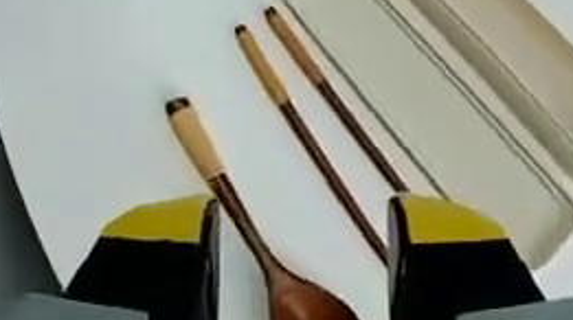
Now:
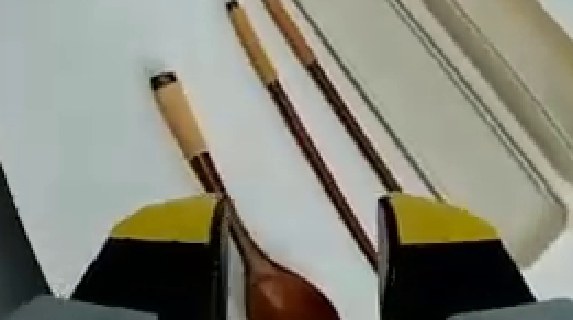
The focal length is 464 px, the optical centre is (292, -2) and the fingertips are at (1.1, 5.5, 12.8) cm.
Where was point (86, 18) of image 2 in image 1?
[97, 49]
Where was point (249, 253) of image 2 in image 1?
[269, 267]
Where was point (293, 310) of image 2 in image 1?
out of view
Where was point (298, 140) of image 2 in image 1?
[313, 157]
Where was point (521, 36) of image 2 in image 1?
[522, 42]
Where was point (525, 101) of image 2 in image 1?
[529, 106]
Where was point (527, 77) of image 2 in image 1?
[530, 82]
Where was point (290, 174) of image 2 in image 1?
[307, 190]
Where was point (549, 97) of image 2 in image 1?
[553, 100]
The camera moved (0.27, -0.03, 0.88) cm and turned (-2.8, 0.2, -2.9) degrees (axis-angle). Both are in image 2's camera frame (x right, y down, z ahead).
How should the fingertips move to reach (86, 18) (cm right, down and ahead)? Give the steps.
In image 1: (97, 49)
Lens distortion: too large to triangulate
Depth by eye: about 29.0 cm
Right of the camera: about -13.8 cm
Down from the camera: about 1.3 cm
From the fingertips = (right, down, depth) - fingertips = (-13.8, 1.3, 29.0) - (1.1, 5.5, 12.8) = (-14.9, -4.2, 16.2) cm
Would the fingertips close on that exact spot? no
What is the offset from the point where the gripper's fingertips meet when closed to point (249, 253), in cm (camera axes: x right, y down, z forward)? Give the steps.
In image 1: (269, 267)
Lens distortion: too large to triangulate
Depth by eye: about 20.1 cm
Right of the camera: about -2.1 cm
Down from the camera: about 12.4 cm
From the fingertips = (right, down, depth) - fingertips = (-2.1, 12.4, 20.1) - (1.1, 5.5, 12.8) = (-3.2, 6.9, 7.3) cm
Would the fingertips close on that exact spot? no
